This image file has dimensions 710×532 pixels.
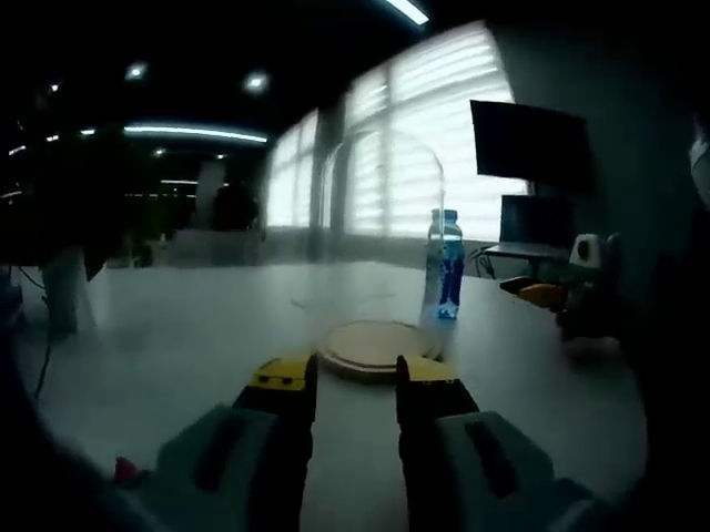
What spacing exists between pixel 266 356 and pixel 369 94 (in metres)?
2.596

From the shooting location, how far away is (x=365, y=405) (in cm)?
18.4

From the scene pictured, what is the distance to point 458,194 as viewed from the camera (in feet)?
4.708

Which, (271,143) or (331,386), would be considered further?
(271,143)

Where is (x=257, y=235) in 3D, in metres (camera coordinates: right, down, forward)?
(-0.489, -0.101, 1.041)

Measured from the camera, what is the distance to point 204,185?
4.070m

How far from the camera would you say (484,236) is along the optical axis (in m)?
1.310

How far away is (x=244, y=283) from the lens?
2.140 ft

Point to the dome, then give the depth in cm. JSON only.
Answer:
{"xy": [383, 211], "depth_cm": 26.8}

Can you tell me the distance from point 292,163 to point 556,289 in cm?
366.0

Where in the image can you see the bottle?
(444, 266)

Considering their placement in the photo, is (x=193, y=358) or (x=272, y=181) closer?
(x=193, y=358)

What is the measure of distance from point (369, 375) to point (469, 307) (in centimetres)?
37.0

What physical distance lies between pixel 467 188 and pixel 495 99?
27.45 inches

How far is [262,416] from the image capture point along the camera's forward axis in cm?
6.4

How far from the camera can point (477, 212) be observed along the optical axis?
134.3cm

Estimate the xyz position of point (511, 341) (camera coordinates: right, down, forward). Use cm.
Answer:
(24.1, 13.6, 29.9)

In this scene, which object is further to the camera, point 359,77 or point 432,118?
point 359,77

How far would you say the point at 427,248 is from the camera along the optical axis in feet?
0.903
